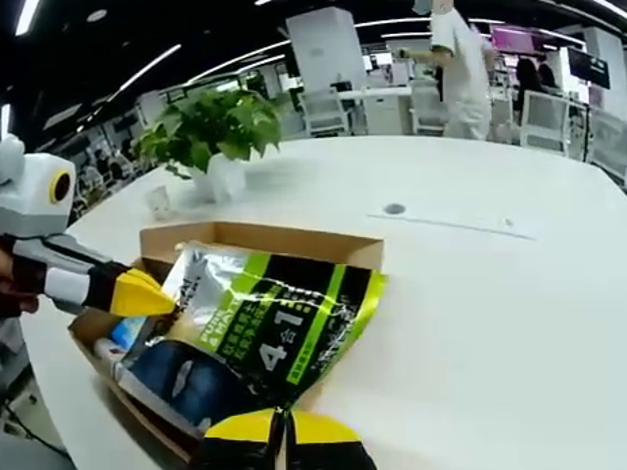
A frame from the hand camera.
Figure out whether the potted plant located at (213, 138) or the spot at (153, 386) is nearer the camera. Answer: The spot at (153, 386).
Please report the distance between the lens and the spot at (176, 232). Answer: 417 mm.
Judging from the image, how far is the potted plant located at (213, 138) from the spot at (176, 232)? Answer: 293 mm.
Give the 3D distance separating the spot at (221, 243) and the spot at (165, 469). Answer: 366 mm.
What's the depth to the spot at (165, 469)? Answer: 172 mm.
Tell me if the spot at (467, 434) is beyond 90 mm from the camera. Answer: Yes.
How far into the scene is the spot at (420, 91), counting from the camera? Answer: 2644 mm.
